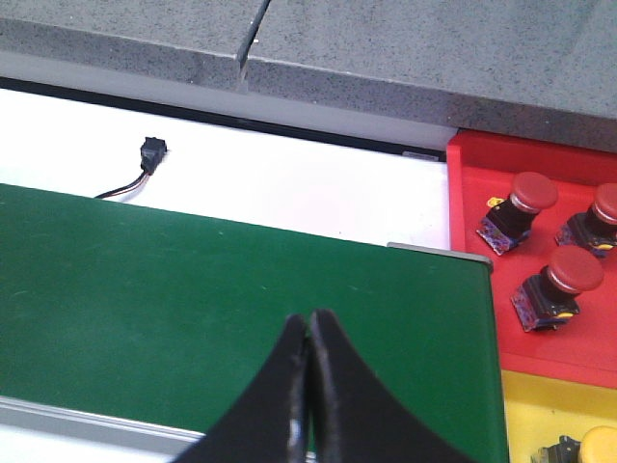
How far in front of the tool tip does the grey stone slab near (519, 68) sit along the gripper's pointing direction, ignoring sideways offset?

39.1 cm

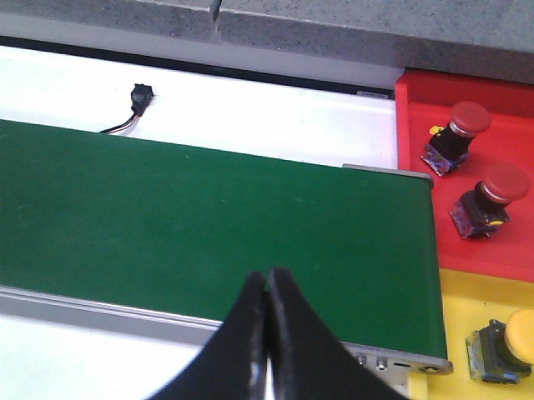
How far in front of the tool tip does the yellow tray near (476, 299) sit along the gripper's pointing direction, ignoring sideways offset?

20.9 cm

